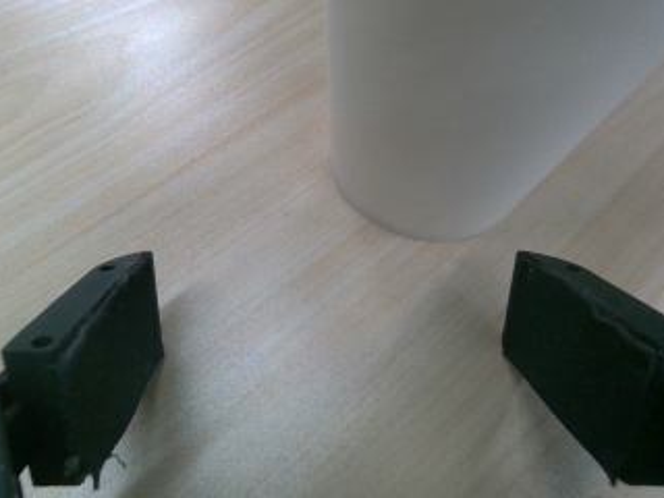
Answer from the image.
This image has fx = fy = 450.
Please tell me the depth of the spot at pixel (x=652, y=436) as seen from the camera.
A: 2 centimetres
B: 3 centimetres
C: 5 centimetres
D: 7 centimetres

D

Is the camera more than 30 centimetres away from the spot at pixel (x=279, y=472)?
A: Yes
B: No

B

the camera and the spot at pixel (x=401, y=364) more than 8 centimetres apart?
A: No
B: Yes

B

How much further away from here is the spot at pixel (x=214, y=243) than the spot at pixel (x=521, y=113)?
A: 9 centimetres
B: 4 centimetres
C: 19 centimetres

B

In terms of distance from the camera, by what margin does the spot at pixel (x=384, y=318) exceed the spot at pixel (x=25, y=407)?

6 centimetres

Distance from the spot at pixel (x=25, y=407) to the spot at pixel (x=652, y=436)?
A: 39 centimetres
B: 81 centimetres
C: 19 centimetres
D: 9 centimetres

D

